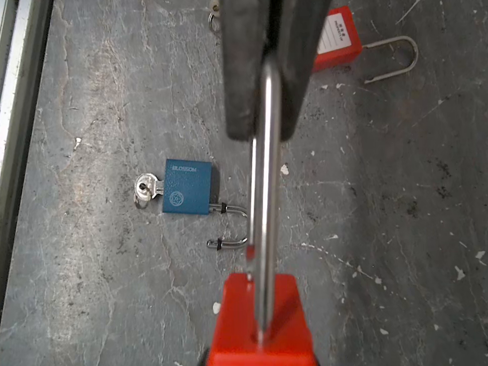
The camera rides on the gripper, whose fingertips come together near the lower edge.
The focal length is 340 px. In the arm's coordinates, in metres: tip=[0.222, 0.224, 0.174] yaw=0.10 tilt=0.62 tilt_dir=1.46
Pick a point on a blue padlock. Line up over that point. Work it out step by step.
Blue padlock: at (188, 187)
Going straight down, the gripper lands at: (254, 363)
Error right in the picture ≈ -0.026 m
Error up in the picture ≈ 0.060 m
Picture right, in the arm's axes = (cos(yaw), sin(yaw)) = (cos(0.10), sin(0.10)) = (0.995, 0.100)
Picture up, in the arm's axes = (-sin(yaw), cos(yaw)) = (-0.100, 0.995)
Move = error right * picture right + error up * picture up = -0.026 * (0.995, 0.100) + 0.060 * (-0.100, 0.995) = (-0.032, 0.057) m
Target = tip + move = (0.222, 0.224) + (-0.032, 0.057) = (0.190, 0.281) m
Length of the move = sqrt((-0.032)^2 + 0.057^2) = 0.065 m
Lined up before moving (within 0.02 m)? 0.065 >= 0.02, so no
